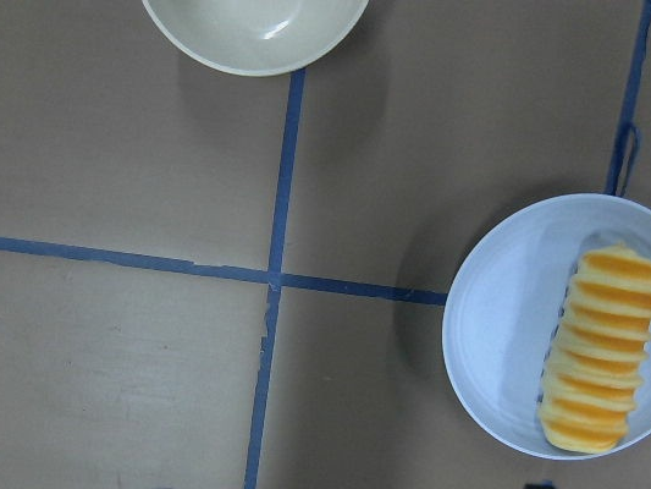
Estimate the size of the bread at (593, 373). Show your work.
Real size ≈ 15.3 cm
Edges: (573, 450), (627, 247)
Size in the image = sqrt((627 - 573)^2 + (450 - 247)^2) = 210 px
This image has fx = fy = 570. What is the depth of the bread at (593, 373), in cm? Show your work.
Distance = focal length * real size / size in the image = 570 * 15.3 / 210 = 41.5 cm
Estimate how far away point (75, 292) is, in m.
0.436
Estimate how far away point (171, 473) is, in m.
0.460
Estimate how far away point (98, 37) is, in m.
0.408
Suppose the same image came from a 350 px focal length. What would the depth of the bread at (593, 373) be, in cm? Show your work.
Distance = focal length * real size / size in the image = 350 * 15.3 / 210 = 25.5 cm
